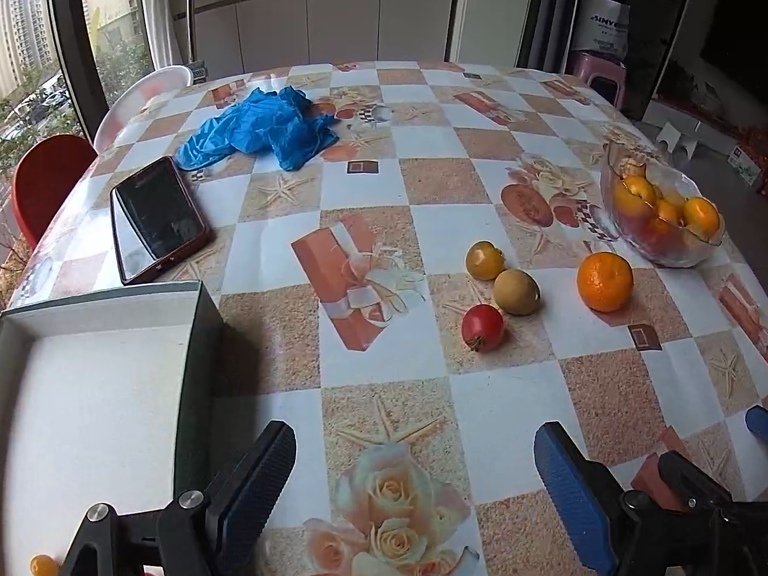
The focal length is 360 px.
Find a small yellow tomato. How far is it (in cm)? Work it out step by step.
Position in the image: (485, 259)
Opposite edges: (469, 275), (498, 248)
Apparent span = √((498 − 469)² + (275 − 248)²) = 40 px
Physical span ≈ 2.3 cm
Distance from the camera = focal length × physical span ÷ apparent span = 360 × 2.3 ÷ 40 = 20.7 cm
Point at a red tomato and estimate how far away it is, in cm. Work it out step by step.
Position in the image: (483, 327)
Opposite edges: (472, 306), (493, 349)
Apparent span = √((493 − 472)² + (349 − 306)²) = 48 px
Physical span ≈ 2.4 cm
Distance from the camera = focal length × physical span ÷ apparent span = 360 × 2.4 ÷ 48 = 18.0 cm
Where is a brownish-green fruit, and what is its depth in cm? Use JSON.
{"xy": [515, 292], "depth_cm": 18.9}
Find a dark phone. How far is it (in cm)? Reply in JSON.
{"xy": [156, 219], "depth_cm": 22.0}
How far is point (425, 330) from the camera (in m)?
0.19
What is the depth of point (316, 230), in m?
0.23
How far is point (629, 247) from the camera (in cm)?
25.2
